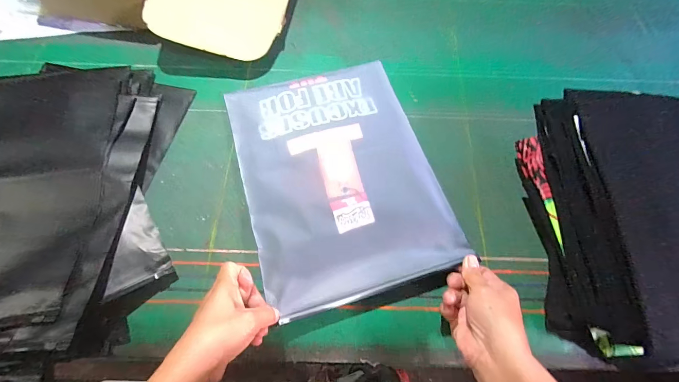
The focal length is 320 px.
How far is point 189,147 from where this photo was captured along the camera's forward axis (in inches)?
18.20

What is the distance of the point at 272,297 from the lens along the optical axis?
0.361 meters

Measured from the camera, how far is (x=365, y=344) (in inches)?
14.53

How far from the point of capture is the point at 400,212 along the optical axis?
0.412 meters

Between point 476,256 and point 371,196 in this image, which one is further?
point 371,196

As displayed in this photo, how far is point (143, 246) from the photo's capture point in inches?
14.96

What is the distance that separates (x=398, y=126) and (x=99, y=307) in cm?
42.8

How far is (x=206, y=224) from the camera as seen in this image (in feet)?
1.354

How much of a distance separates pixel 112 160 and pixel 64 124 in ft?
0.344

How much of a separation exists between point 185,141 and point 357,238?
291 mm

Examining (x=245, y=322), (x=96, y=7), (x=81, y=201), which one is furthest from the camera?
(x=96, y=7)

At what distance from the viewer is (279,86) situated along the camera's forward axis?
487mm

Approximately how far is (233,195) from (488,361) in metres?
0.349

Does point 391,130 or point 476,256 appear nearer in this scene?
point 476,256

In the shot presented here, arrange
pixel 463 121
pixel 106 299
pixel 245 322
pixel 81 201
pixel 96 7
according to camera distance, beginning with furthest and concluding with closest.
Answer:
1. pixel 96 7
2. pixel 463 121
3. pixel 81 201
4. pixel 106 299
5. pixel 245 322

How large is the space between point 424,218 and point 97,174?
42.7 centimetres

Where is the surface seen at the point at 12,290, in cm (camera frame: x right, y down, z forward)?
(-34.5, 10.5, 33.3)

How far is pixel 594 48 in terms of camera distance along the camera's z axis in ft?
1.922

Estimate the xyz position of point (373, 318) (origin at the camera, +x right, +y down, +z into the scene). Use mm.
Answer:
(41, 152, 376)

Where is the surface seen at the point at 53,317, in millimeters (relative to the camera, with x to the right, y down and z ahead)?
(-285, 127, 315)

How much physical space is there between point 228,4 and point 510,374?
2.090 feet

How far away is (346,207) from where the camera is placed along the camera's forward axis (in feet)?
1.329

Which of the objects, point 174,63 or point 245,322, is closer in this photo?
point 245,322
